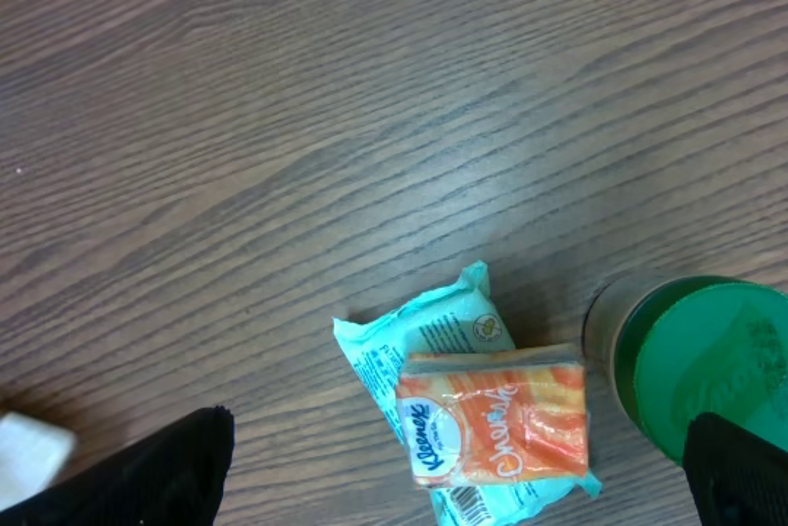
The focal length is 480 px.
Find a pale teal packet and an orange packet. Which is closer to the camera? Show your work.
Pale teal packet: pixel (447, 322), depth ≈ 20.8 cm
Orange packet: pixel (489, 406), depth ≈ 18.7 cm
Depths: 18.7 < 20.8
Answer: orange packet
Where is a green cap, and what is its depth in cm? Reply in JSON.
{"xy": [736, 357], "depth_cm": 15.2}
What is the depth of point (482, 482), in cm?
19.5
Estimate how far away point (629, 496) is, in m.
0.237
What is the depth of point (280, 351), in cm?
24.6
